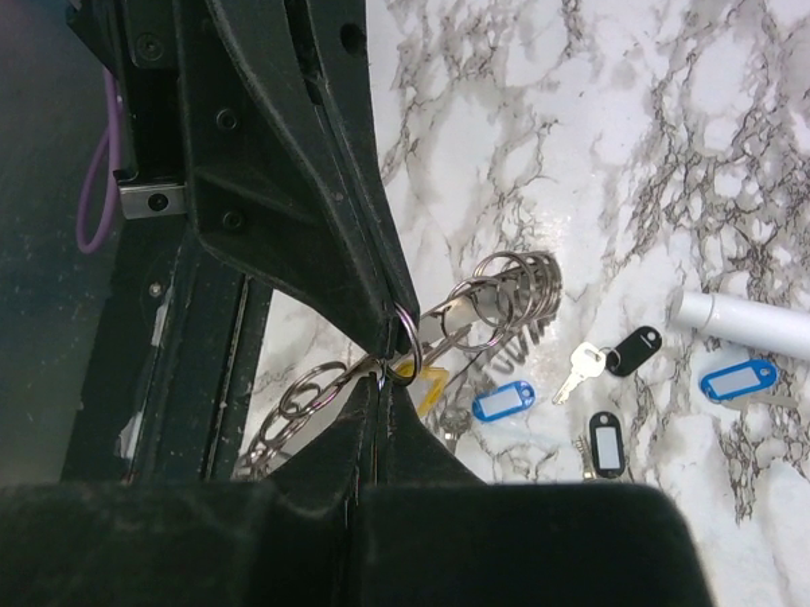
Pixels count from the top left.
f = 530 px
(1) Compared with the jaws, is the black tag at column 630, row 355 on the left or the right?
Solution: Right.
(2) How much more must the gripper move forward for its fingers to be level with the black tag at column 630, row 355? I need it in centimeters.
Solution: 15.2cm.
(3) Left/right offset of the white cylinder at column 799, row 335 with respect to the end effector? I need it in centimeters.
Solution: Right by 27.9cm.
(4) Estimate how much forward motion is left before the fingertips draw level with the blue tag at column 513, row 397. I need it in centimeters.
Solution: 13.3cm.
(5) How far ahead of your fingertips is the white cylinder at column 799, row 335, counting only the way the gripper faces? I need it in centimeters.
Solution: 14.0cm.
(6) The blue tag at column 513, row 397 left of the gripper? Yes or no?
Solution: No.
